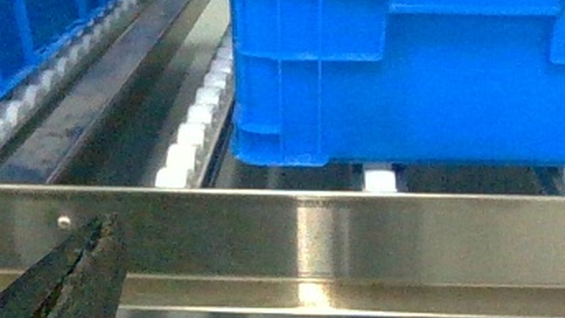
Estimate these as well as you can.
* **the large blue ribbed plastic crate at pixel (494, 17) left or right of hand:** Right.
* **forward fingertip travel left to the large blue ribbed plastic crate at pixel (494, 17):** 31.1 centimetres.
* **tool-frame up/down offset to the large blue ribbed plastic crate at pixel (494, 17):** Down by 8.6 centimetres.
